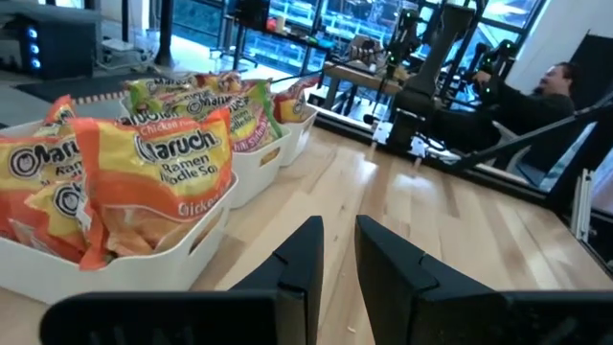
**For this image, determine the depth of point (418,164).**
Roughly 70.1cm from the viewpoint.

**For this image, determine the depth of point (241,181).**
Roughly 37.8cm from the viewpoint.

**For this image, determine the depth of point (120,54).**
Roughly 333.0cm from the viewpoint.

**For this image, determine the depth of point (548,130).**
Roughly 67.4cm from the viewpoint.

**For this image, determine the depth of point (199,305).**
Roughly 3.5cm from the viewpoint.

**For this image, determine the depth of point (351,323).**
Roughly 27.6cm from the viewpoint.

